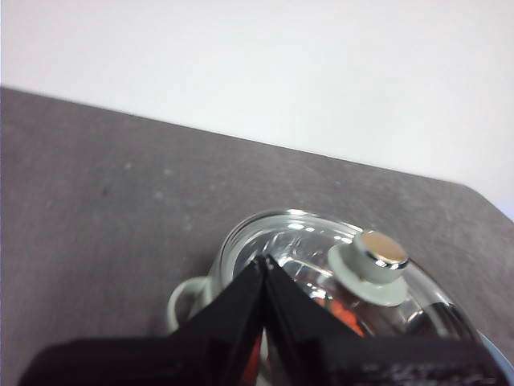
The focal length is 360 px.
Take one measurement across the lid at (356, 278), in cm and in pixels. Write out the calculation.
Physical span ≈ 23.7 cm
Edge pixels: (230, 233), (465, 317)
Span in the image = √((465 − 230)² + (317 − 233)²) = 250 px
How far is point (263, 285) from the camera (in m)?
0.109
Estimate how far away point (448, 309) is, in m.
0.358
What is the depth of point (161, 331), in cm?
38.5
